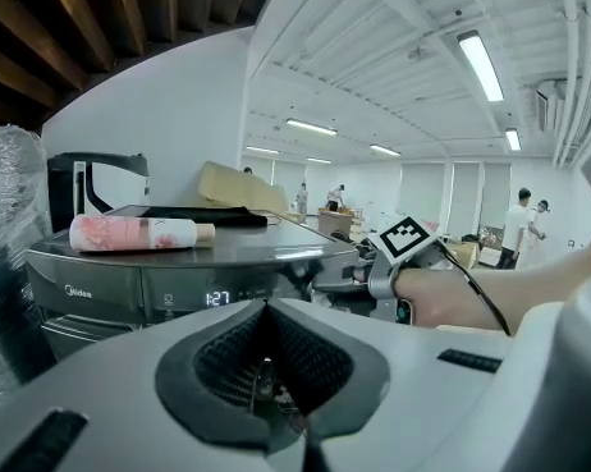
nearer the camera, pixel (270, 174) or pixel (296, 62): pixel (296, 62)
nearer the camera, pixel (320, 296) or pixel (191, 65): pixel (320, 296)
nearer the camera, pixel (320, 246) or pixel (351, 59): pixel (320, 246)
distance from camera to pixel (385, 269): 24.9 centimetres
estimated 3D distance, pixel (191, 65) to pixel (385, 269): 183.1 centimetres
